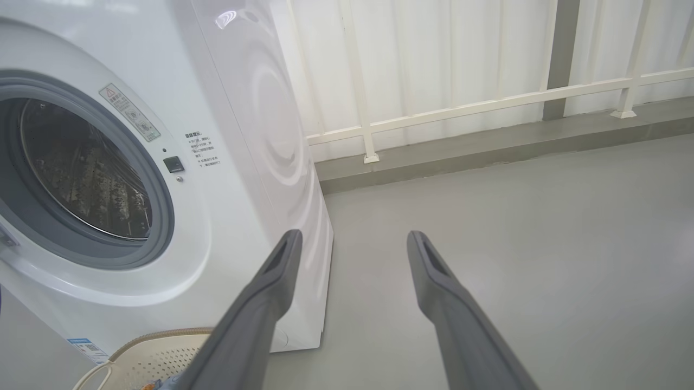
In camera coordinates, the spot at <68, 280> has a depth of 50.7 centimetres.
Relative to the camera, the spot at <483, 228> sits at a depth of 82.4 centimetres.
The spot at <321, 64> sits 116.3 centimetres from the camera.
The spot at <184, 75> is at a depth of 30.0 centimetres.
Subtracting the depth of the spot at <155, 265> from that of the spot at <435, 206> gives 51.1 centimetres.
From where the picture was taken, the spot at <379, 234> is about 91.8 centimetres away.
